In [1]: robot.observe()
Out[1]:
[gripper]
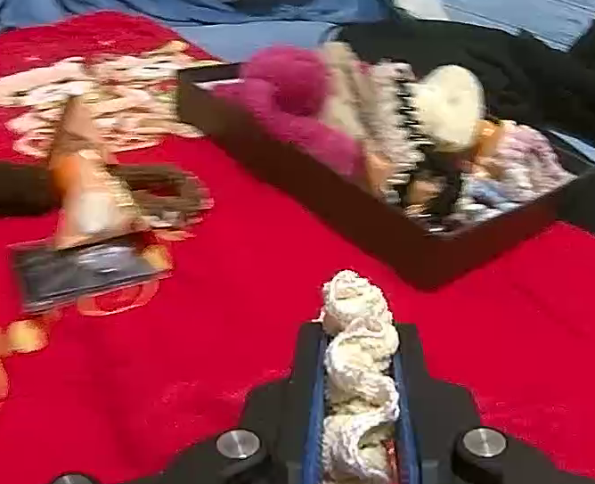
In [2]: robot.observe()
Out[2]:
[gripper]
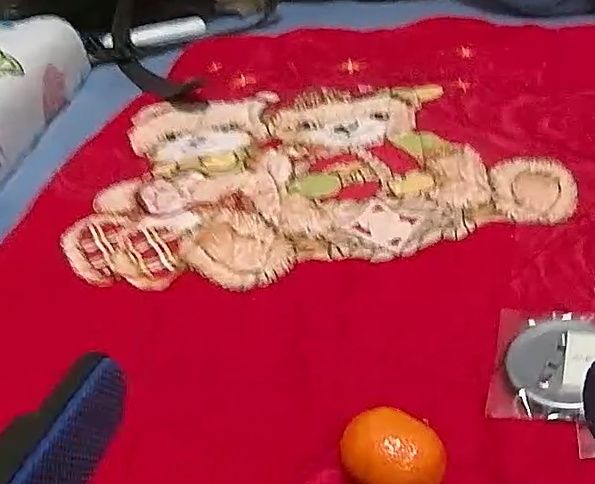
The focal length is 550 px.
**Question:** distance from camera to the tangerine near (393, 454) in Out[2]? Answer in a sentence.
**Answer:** As far as I can tell, the tangerine near (393, 454) in Out[2] is 6.9 in from the camera.

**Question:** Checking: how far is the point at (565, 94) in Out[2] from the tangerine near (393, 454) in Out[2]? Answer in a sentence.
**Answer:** From the point at (565, 94) in Out[2] to the tangerine near (393, 454) in Out[2] it is 16.8 in.

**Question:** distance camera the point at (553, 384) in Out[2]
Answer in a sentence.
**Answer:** The camera depth at the point at (553, 384) in Out[2] is 8.0 in.

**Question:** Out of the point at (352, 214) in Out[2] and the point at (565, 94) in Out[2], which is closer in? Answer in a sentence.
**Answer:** Comparing the point at (352, 214) in Out[2] with the point at (565, 94) in Out[2], the nearer to the camera is the point at (352, 214) in Out[2].

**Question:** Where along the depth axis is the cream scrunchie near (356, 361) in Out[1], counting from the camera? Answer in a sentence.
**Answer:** The depth of the cream scrunchie near (356, 361) in Out[1] is 4.1 in.

